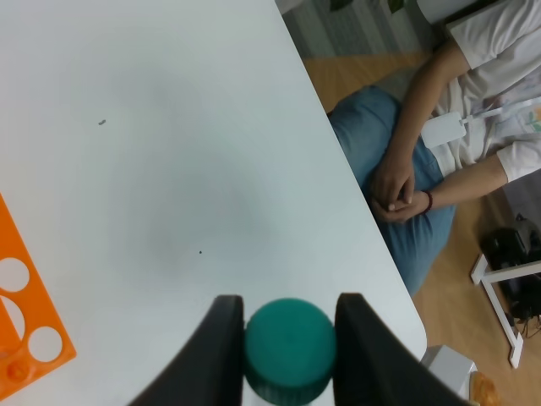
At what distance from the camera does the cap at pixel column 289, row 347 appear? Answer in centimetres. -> 10.9
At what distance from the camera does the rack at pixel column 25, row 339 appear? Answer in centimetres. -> 22.5
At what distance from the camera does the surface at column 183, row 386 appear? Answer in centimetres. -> 7.8
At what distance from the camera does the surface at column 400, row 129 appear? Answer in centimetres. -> 103.8
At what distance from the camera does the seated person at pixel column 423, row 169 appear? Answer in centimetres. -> 108.7
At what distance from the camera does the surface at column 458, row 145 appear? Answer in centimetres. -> 111.2
